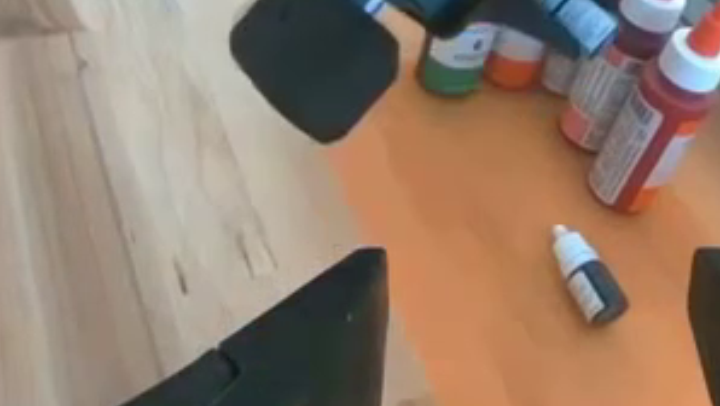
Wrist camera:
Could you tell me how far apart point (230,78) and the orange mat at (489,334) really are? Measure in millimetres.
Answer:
181 mm
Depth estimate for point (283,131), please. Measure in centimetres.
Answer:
38.3 cm
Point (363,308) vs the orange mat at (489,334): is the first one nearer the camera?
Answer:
yep
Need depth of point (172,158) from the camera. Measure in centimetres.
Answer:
36.3 cm
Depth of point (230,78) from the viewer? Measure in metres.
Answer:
0.400 m
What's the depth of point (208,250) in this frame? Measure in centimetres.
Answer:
33.5 cm
